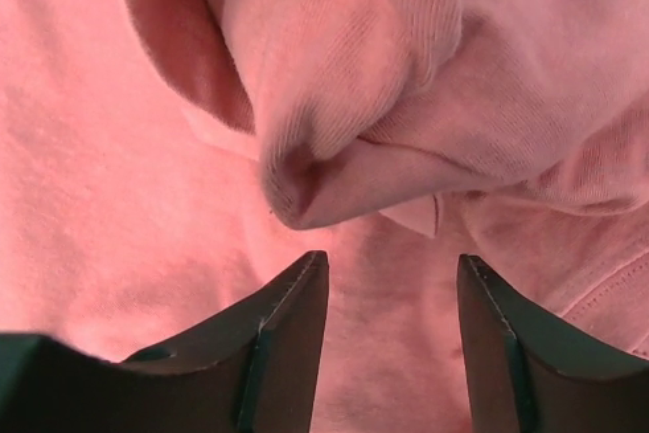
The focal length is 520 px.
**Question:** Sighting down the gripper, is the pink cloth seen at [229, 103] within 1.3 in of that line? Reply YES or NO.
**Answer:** NO.

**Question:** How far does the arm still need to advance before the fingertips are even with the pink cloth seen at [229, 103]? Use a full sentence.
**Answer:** Along the tool axis, the pink cloth seen at [229, 103] sits beyond the tool tip by 1.0 cm.

